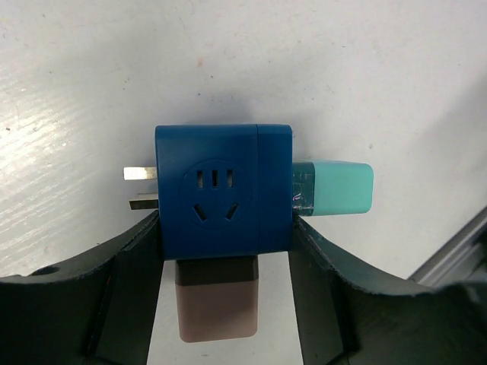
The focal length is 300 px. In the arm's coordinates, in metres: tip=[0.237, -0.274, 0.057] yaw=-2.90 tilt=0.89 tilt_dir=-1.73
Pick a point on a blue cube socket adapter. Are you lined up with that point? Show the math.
Blue cube socket adapter: at (232, 186)
Going straight down, the gripper lands at: (230, 219)
Offset right in the image ≈ -0.006 m
Offset up in the image ≈ 0.018 m
Image right, in the arm's axes = (cos(yaw), sin(yaw)) = (cos(-2.90), sin(-2.90)) = (-0.971, -0.239)
Image up, in the arm's axes = (-sin(yaw), cos(yaw)) = (0.239, -0.971)
Move = offset right × image right + offset up × image up = -0.006 × (-0.971, -0.239) + 0.018 × (0.239, -0.971) = (0.010, -0.016) m
Target = tip + move = (0.237, -0.274) + (0.010, -0.016) = (0.247, -0.290) m
Length of the move = √(0.010² + (-0.016)²) = 0.019 m
Lined up (within 0.02 m)? 0.019 < 0.02, so yes
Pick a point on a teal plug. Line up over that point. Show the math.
Teal plug: at (329, 188)
Going straight down, the gripper lands at: (230, 219)
Offset right in the image ≈ 0.049 m
Offset up in the image ≈ 0.016 m
Image right, in the arm's axes = (cos(yaw), sin(yaw)) = (cos(-2.90), sin(-2.90)) = (-0.971, -0.239)
Image up, in the arm's axes = (-sin(yaw), cos(yaw)) = (0.239, -0.971)
Move = offset right × image right + offset up × image up = 0.049 × (-0.971, -0.239) + 0.016 × (0.239, -0.971) = (-0.044, -0.027) m
Target = tip + move = (0.237, -0.274) + (-0.044, -0.027) = (0.193, -0.301) m
Length of the move = √((-0.044)² + (-0.027)²) = 0.052 m
Lined up before moving (within 0.02 m)? 0.052 ≥ 0.02, so no
